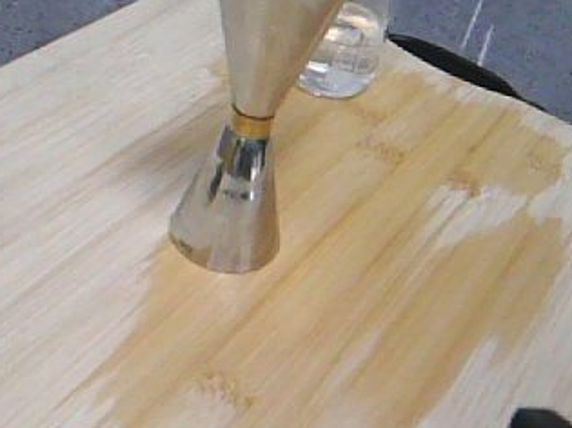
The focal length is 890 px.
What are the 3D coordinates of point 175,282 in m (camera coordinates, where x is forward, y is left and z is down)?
(0.302, 0.038, 0.023)

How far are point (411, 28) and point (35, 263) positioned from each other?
0.306 m

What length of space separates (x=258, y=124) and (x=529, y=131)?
0.635 feet

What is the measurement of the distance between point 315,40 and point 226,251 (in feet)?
0.271

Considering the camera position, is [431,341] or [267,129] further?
[431,341]

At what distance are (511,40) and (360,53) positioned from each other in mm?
168

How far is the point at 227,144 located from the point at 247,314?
0.057m

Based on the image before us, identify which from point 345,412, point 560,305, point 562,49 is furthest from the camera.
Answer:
point 562,49

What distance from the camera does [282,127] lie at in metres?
0.388

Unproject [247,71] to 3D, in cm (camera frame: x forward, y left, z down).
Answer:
(26.4, 1.1, -4.2)

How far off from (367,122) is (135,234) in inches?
5.39

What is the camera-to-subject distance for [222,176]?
0.297 metres

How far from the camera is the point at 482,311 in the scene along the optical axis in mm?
327

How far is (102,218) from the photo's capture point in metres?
0.317

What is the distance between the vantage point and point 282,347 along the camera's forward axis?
0.958 ft

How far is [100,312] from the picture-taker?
28.4cm

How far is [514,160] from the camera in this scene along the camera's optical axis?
409mm

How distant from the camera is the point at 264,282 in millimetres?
311

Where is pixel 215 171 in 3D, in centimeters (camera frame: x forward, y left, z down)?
(29.9, 2.4, -1.4)

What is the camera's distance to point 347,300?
1.034 ft

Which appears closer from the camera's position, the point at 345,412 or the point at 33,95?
the point at 345,412

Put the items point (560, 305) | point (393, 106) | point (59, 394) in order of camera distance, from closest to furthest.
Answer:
point (59, 394) → point (560, 305) → point (393, 106)

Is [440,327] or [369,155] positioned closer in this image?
[440,327]
